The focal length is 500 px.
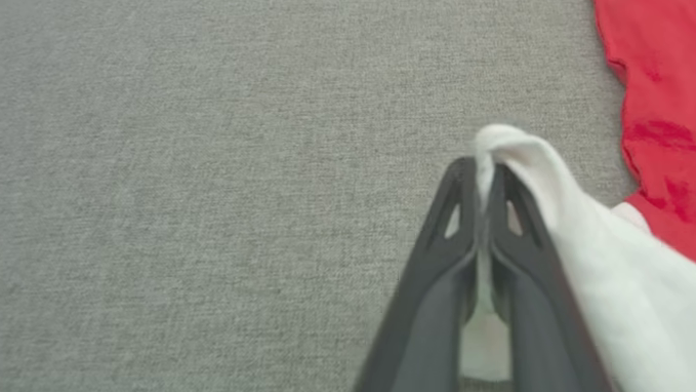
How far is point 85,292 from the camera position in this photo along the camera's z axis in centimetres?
18.6

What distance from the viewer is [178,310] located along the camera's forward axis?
0.175m

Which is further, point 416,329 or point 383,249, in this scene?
point 383,249

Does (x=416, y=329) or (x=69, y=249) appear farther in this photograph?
(x=69, y=249)

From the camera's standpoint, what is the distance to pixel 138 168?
0.214 m

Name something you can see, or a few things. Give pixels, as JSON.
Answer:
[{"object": "white sleeve", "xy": [690, 342]}]

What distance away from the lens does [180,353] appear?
16.7 cm

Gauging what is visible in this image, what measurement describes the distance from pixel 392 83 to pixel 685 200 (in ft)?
0.414

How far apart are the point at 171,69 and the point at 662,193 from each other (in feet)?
0.715

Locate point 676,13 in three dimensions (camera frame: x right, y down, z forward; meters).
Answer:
(0.153, -0.085, 0.201)

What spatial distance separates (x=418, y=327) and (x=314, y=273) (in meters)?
0.106

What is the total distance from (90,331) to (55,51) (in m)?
0.167

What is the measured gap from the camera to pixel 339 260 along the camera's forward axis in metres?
0.173

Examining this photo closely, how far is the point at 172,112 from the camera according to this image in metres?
0.230

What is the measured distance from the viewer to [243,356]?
16.3 cm

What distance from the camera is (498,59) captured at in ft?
0.705

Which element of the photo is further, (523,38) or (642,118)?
(523,38)

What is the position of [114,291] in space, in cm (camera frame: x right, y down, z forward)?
(-7.3, 3.0, 18.4)
